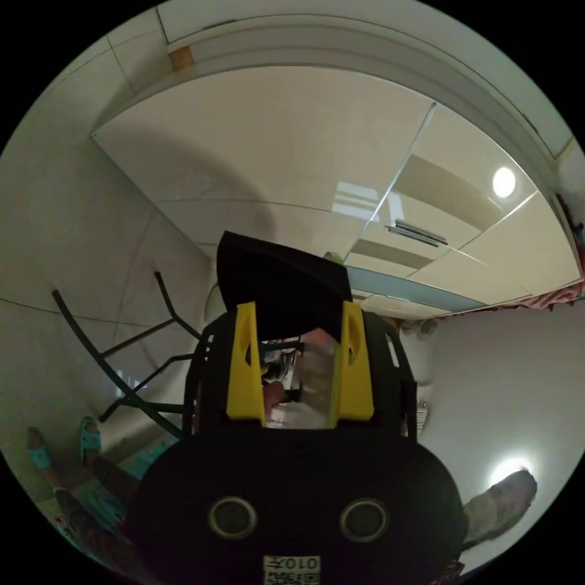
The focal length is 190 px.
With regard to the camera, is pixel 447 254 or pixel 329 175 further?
pixel 447 254

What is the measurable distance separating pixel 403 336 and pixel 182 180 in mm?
3918

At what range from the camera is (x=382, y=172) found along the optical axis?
51.6cm

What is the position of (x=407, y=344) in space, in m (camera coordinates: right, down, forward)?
(2.292, 0.999, 3.173)

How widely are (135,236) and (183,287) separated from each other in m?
0.662

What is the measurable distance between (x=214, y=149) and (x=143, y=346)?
1.276 metres

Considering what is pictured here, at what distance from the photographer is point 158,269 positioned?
3.540ft

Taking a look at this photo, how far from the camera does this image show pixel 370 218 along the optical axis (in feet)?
2.551

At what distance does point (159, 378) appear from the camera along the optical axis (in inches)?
47.87

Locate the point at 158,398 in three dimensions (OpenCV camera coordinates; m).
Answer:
(-1.172, 0.890, 1.186)

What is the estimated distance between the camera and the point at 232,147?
0.513 m

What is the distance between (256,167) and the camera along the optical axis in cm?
60.6

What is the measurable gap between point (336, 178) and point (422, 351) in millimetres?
3896

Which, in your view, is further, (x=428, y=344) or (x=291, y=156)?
(x=428, y=344)

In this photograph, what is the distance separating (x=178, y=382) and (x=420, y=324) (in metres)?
3.467

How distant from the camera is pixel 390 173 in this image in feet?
1.657

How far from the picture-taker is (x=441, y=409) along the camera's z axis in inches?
90.08

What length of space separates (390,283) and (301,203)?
1.149m

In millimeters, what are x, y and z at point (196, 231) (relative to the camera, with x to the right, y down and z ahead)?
(-682, -444, 1194)

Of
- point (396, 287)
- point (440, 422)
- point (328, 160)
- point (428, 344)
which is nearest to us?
point (328, 160)

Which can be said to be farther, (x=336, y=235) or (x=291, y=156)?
(x=336, y=235)

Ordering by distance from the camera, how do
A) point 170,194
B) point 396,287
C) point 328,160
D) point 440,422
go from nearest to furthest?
point 328,160, point 170,194, point 396,287, point 440,422

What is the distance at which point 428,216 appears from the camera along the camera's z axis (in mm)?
633
